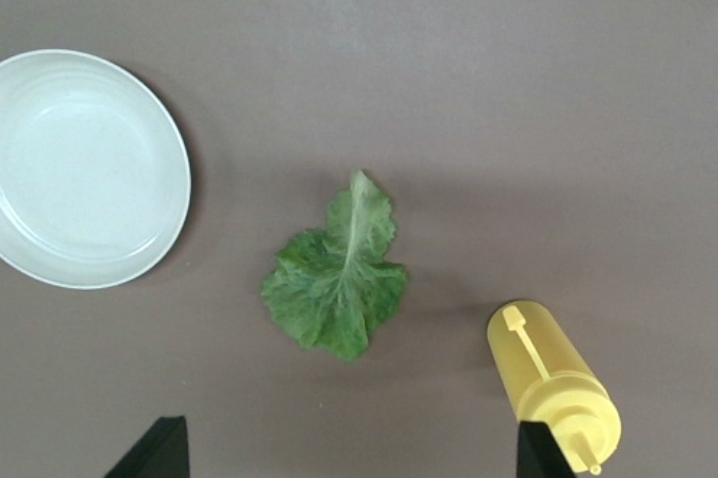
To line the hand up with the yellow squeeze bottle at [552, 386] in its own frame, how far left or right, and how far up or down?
114 millimetres to the right; 64 millimetres down.
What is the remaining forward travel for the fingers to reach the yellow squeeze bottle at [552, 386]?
190 millimetres.
